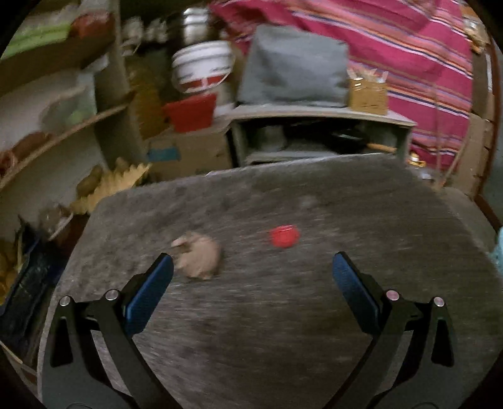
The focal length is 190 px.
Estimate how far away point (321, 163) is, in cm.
38.4
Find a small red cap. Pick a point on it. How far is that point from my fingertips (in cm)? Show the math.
Where the fingertips would meet: pixel (251, 251), depth ≈ 13.1 cm
Small red cap: pixel (283, 236), depth ≈ 23.3 cm
Forward = object depth - fingertip depth = 23.3 - 13.1 = 10.2 cm
Right of the fingertips ≈ 3.9 cm
Down from the fingertips ≈ 0.9 cm
Distance = √(forward² + right² + down²) = √(10.2² + 3.9² + 0.9²) = 11.0 cm
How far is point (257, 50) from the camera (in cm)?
63.7
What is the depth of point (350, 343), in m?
0.123
